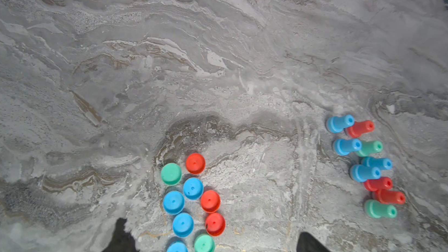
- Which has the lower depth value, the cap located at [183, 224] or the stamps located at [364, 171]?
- The cap.
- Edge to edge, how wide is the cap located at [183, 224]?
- 2.6 cm.
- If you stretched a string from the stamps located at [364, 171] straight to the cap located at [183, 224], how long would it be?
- 28.2 cm.
